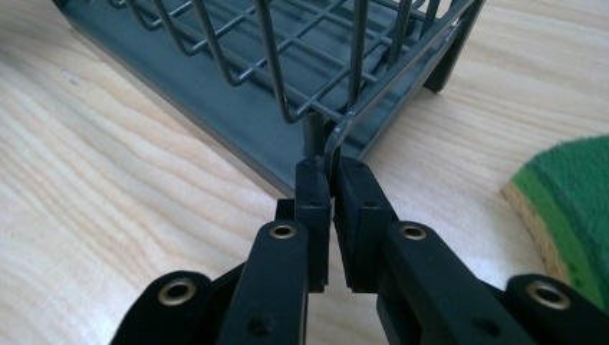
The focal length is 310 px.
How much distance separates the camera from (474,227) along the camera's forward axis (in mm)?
124

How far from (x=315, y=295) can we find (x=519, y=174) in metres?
0.091

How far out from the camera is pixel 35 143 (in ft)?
0.541

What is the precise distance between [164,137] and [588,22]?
0.244m

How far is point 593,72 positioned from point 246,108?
0.177 m

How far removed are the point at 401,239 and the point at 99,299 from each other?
121mm

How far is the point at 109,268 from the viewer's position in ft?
0.421

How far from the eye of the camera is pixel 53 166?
15.6cm

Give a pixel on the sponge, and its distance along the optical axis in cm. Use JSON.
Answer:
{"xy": [570, 209], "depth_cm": 10.0}

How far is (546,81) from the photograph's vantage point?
0.158m

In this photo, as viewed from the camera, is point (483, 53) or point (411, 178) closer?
point (411, 178)

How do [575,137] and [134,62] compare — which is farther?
[134,62]

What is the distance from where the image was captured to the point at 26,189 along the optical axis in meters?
0.151

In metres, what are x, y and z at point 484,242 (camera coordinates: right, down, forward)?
(0.071, 0.027, 0.121)

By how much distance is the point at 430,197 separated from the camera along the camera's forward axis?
0.132 meters

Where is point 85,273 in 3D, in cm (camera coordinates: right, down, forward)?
(-9.0, 4.2, 12.8)

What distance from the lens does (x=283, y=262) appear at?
0.195 feet
